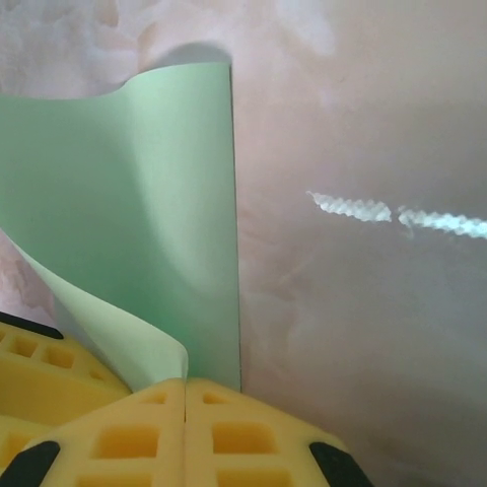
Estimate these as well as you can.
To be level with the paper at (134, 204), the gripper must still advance 0.035 m.
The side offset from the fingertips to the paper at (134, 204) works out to 0.014 m left.
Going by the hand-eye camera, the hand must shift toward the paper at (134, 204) up.
